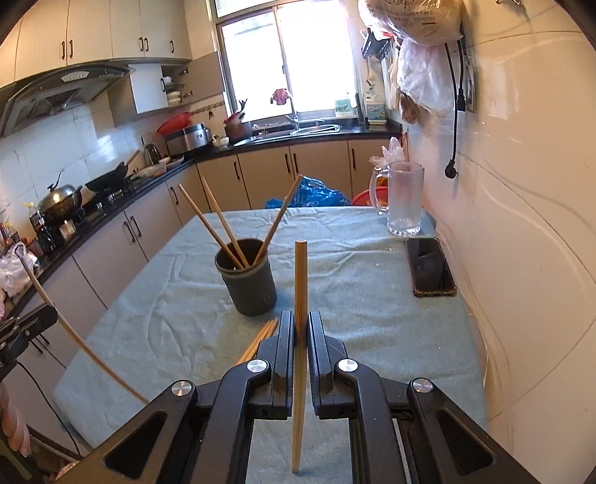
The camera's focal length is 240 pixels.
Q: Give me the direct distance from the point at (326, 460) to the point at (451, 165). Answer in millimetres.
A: 709 mm
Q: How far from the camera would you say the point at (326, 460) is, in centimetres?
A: 17.3 cm
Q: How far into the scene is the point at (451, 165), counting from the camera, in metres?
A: 0.556 m
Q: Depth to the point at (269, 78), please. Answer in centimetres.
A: 174.1 cm
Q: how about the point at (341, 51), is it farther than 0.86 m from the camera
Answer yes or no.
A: yes
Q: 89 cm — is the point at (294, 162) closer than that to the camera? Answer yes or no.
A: no
